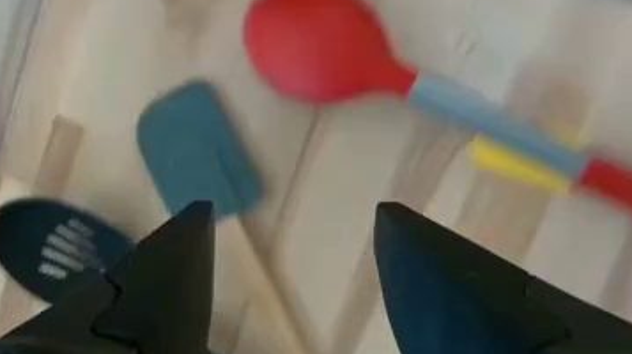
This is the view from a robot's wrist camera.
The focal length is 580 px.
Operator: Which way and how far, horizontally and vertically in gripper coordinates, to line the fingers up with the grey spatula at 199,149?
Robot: left by 39 millimeters, down by 82 millimeters
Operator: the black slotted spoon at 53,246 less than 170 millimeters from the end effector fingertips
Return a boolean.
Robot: false
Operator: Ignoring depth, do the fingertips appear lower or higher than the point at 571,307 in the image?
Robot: higher
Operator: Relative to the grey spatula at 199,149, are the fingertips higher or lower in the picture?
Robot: lower
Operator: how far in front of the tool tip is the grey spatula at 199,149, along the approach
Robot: 237 millimeters
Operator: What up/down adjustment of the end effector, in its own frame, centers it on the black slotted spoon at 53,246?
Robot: down by 145 millimeters
